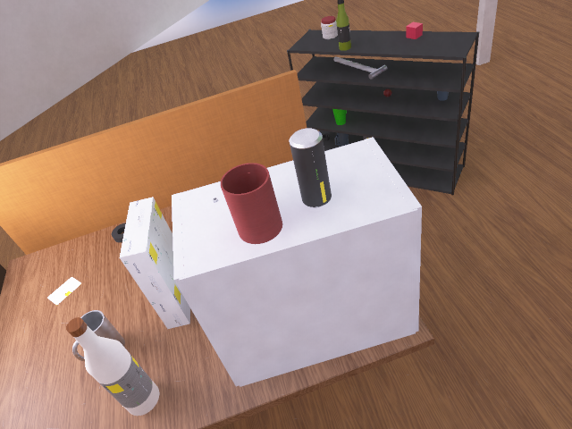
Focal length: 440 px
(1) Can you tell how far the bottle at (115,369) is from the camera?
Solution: Somewhere near 0.843 m.
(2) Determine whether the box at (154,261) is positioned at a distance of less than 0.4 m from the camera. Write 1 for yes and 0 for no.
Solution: 0
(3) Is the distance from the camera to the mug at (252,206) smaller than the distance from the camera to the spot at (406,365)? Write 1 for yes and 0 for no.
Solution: 1
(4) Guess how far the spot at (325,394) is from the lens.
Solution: Maybe 1.749 m.
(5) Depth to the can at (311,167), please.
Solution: Close to 0.705 m.
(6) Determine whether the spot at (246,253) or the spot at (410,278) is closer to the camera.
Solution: The spot at (246,253) is in front.
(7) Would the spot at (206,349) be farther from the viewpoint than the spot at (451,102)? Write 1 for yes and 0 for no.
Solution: 0
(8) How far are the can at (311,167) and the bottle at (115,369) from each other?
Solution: That's roughly 0.540 m.
